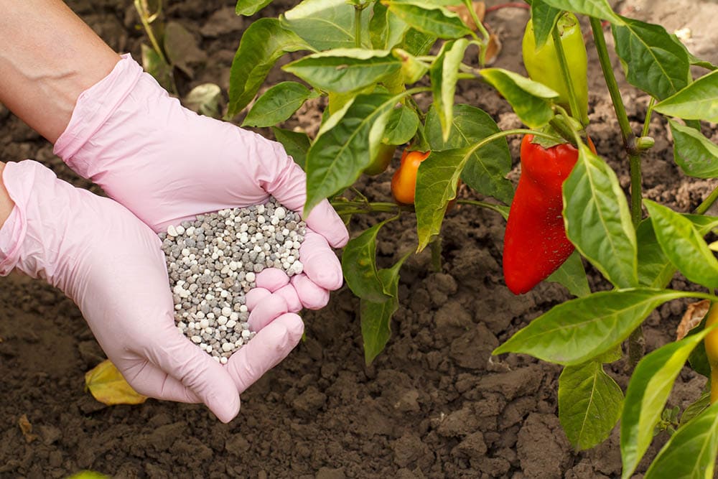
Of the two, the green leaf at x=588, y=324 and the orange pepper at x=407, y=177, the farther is the orange pepper.
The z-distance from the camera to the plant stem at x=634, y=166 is 71 centimetres.
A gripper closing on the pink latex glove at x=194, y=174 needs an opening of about 8 centimetres.
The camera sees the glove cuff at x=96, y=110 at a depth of 82 centimetres.
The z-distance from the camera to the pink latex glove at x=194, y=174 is 81 centimetres.
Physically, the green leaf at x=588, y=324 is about 10 centimetres in length.
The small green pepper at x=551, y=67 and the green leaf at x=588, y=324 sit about 18 centimetres from each other.
